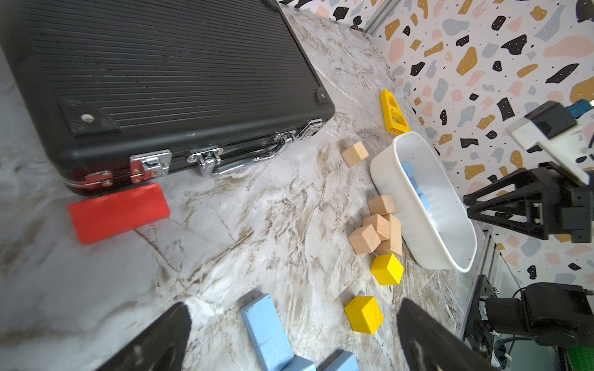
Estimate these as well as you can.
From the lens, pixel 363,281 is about 30.2 centimeters away.
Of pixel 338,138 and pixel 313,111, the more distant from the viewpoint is pixel 338,138.
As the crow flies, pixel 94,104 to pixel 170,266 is 12.9 centimeters.
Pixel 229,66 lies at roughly 21.9 centimeters from the camera.
